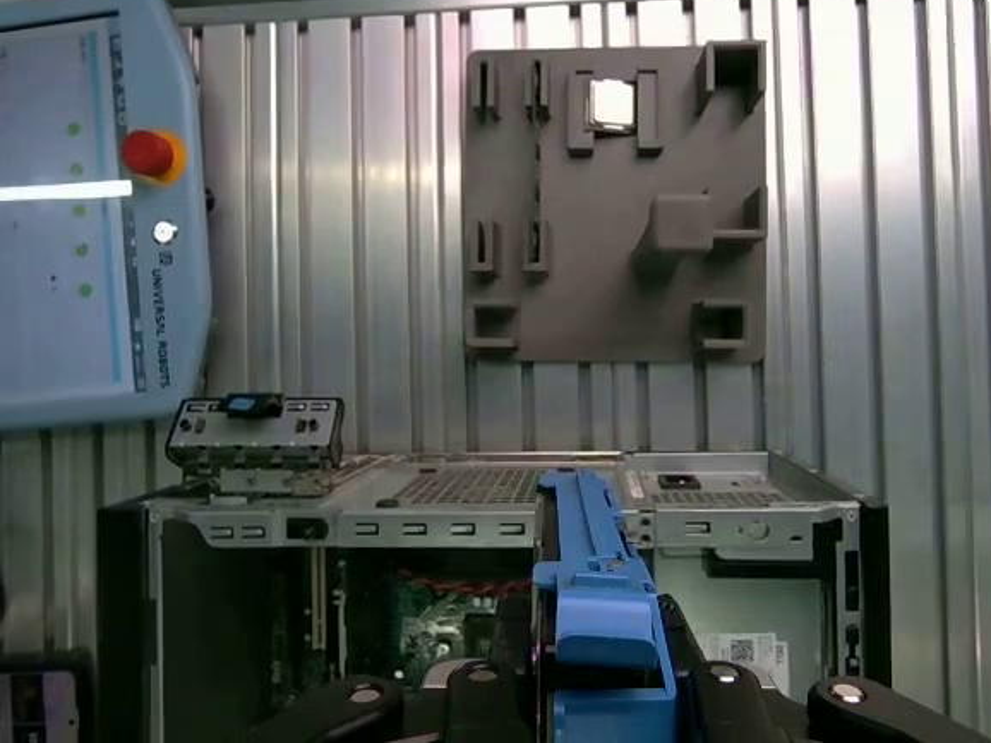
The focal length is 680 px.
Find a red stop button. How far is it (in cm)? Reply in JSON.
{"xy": [146, 151], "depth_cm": 42.9}
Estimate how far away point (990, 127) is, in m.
0.460
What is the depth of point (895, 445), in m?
0.459
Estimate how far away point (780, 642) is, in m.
0.308
